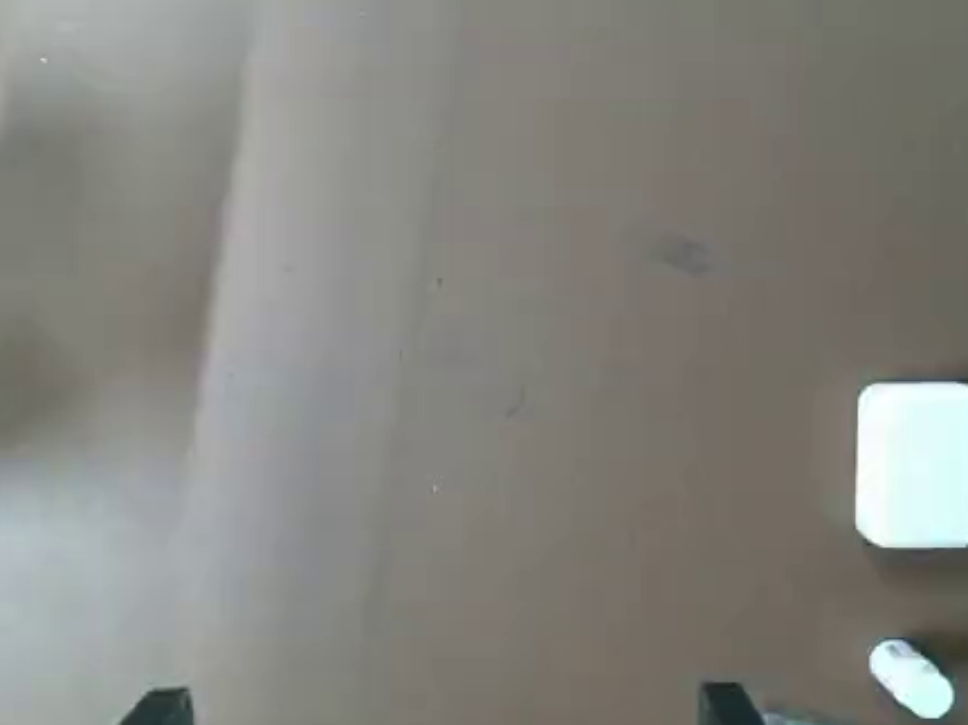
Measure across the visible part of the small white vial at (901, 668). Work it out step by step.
True size ≈ 6.0 cm
Opposite edges: (877, 644), (945, 713)
Size in pixels = √((945 − 877)² + (713 − 644)²) = 97 px
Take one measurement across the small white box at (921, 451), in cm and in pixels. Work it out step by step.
True size ≈ 10.6 cm
Opposite edges: (921, 382), (921, 546)
Size in pixels = 546 − 382 = 164 px
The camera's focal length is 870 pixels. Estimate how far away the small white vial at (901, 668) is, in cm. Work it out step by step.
Distance from the camera = focal length × true size / size in pixels = 870 × 6.0 / 97 = 53.8 cm
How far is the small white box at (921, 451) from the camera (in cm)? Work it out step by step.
Distance from the camera = focal length × true size / size in pixels = 870 × 10.6 / 164 = 56.2 cm
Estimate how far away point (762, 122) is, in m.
0.575
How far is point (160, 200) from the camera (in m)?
0.579
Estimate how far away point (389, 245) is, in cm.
58.1
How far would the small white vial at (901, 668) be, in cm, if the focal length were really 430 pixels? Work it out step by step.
Distance from the camera = focal length × true size / size in pixels = 430 × 6.0 / 97 = 26.6 cm
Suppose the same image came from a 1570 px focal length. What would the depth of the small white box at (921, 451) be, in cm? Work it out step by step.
Distance from the camera = focal length × true size / size in pixels = 1570 × 10.6 / 164 = 101.5 cm
